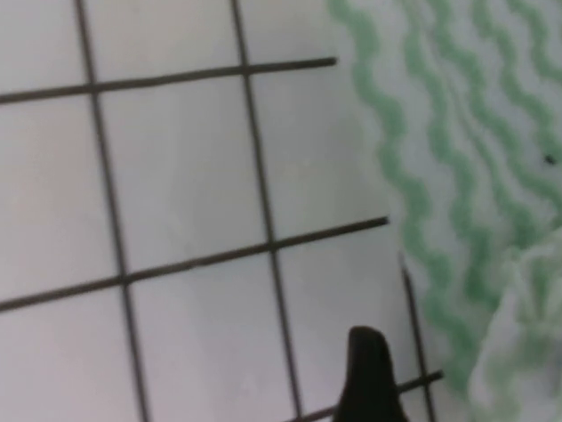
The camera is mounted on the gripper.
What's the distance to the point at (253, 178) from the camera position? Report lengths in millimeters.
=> 150 millimetres.
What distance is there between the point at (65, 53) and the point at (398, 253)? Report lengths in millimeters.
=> 106 millimetres.
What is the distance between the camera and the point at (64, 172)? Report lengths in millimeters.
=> 135 millimetres.
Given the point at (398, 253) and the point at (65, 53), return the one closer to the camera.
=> The point at (65, 53).
